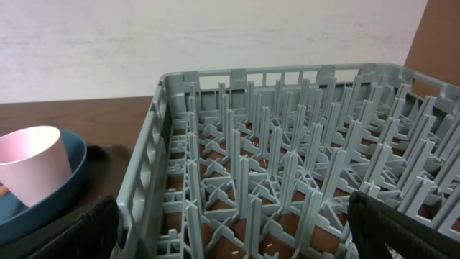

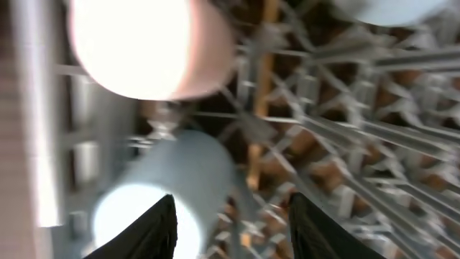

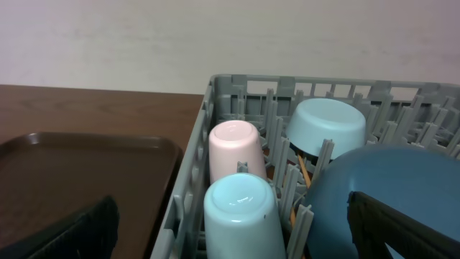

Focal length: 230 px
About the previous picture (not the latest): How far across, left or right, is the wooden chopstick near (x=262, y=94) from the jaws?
2.8 centimetres right
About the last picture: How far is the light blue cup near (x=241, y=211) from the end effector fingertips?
8.1 centimetres
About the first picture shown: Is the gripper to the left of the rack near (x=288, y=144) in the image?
yes
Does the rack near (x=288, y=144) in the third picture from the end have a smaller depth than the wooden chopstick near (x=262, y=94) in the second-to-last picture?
no
